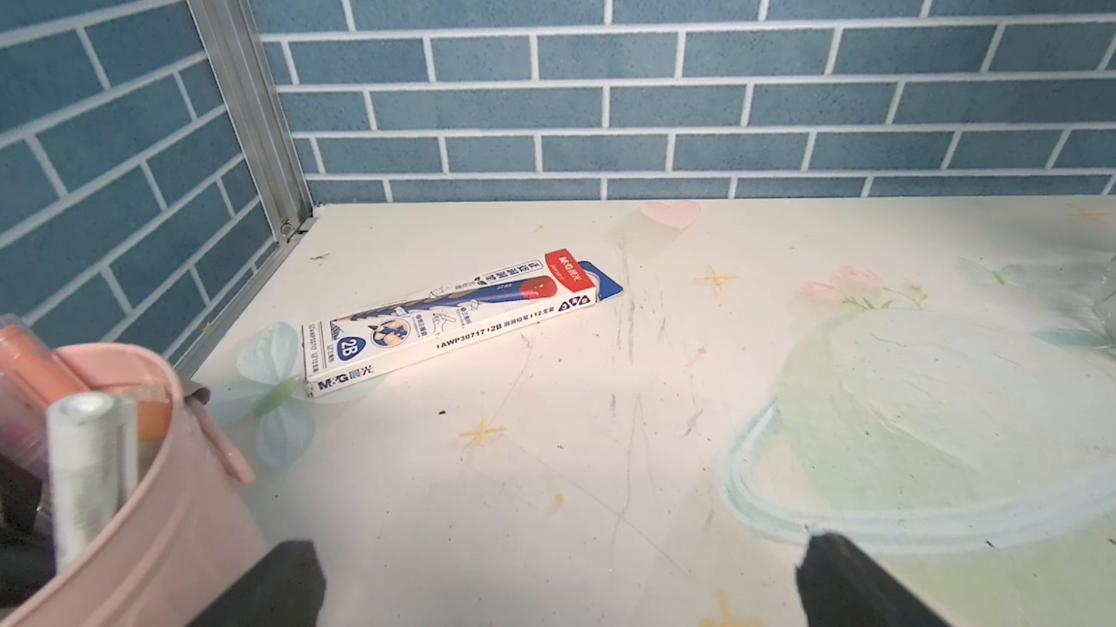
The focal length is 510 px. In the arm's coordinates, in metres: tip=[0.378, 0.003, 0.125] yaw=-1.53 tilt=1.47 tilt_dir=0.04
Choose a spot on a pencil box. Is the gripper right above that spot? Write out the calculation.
Pencil box: pixel (354, 346)
Spot straight below the gripper: below the picture
Offset right in the picture ≈ -0.122 m
Offset up in the picture ≈ 0.177 m
Picture right, in the arm's axes = (cos(yaw), sin(yaw)) = (cos(-1.53), sin(-1.53)) = (0.041, -0.999)
Picture up, in the arm's axes = (-sin(yaw), cos(yaw)) = (0.999, 0.041)
Move = offset right · picture right + offset up · picture up = -0.122 · (0.041, -0.999) + 0.177 · (0.999, 0.041) = (0.172, 0.129) m
New position = tip + move = (0.378, 0.003) + (0.172, 0.129) = (0.550, 0.132) m
Distance to move = √(0.172² + 0.129²) = 0.215 m
Lined up (within 0.02 m)? 0.215 ≥ 0.02, so no
